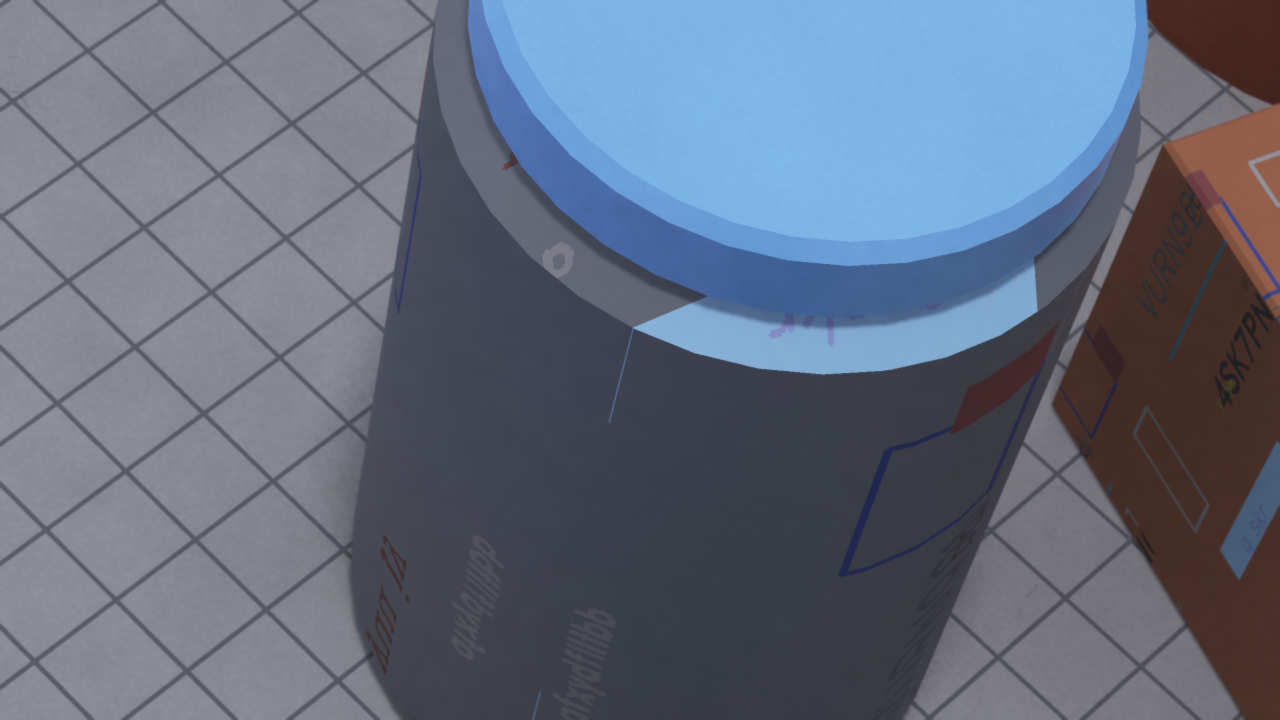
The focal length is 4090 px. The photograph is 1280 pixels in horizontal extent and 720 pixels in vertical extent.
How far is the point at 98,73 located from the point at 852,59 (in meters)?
0.204

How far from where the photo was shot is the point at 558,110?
476mm

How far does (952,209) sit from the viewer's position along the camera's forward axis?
0.476 meters

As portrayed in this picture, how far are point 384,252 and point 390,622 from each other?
0.080 m

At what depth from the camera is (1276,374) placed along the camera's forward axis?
578 mm

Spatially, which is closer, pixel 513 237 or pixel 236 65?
pixel 513 237

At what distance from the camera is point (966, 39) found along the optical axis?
490 millimetres

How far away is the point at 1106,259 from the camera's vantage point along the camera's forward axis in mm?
664

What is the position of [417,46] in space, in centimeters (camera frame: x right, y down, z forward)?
(-3.6, -5.1, 66.7)

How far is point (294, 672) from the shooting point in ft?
1.980

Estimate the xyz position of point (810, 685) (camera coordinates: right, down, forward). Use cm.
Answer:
(2.3, 4.4, 55.9)

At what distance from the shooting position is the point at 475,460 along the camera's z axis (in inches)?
20.93

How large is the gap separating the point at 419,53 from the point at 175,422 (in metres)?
0.081

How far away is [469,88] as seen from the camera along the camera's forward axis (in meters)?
0.497

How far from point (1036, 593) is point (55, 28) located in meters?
0.182

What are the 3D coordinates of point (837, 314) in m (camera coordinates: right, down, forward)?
(0.023, -0.005, 0.481)

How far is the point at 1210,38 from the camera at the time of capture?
68.2 cm

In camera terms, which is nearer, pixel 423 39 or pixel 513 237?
pixel 513 237

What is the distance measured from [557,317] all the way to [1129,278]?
142mm

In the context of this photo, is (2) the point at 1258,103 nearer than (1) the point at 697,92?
No

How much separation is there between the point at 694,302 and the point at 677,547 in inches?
1.94
